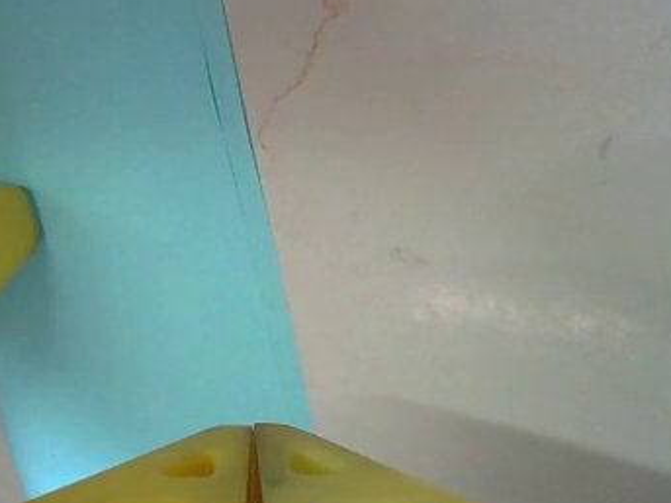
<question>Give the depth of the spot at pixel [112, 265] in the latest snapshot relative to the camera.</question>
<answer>About 16.7 cm</answer>
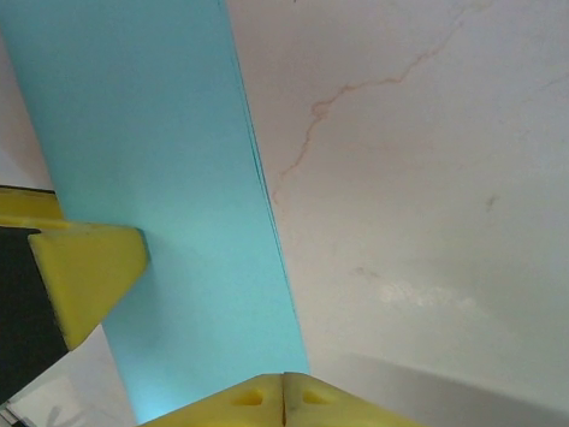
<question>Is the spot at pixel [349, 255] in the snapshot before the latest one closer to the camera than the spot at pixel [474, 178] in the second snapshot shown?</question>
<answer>Nope</answer>
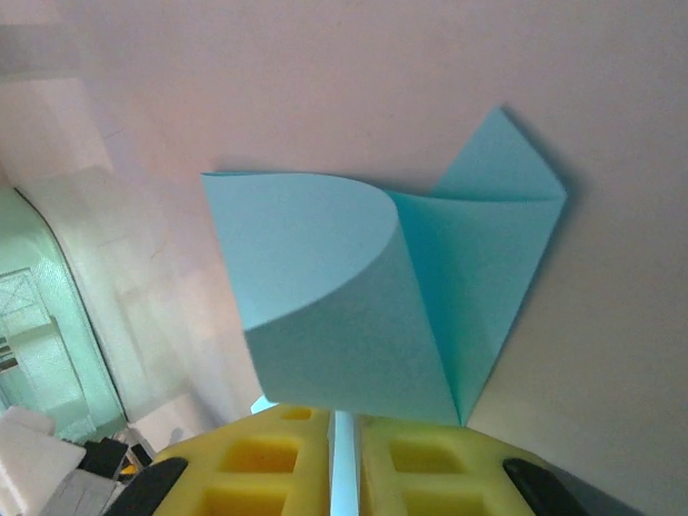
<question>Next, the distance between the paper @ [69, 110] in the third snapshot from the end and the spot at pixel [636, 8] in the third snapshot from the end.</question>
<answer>About 11.1 cm</answer>
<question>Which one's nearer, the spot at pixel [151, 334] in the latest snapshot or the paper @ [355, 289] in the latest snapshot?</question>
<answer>The paper @ [355, 289] in the latest snapshot</answer>
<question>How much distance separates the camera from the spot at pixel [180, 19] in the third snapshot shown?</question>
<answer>About 9.5 cm</answer>
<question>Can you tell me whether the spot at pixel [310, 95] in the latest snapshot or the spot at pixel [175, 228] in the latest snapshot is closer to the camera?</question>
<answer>The spot at pixel [310, 95] in the latest snapshot</answer>
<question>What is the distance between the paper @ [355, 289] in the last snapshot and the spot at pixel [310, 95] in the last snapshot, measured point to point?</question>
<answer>About 3.3 cm</answer>
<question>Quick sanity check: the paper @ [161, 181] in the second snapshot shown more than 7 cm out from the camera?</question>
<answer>Yep</answer>
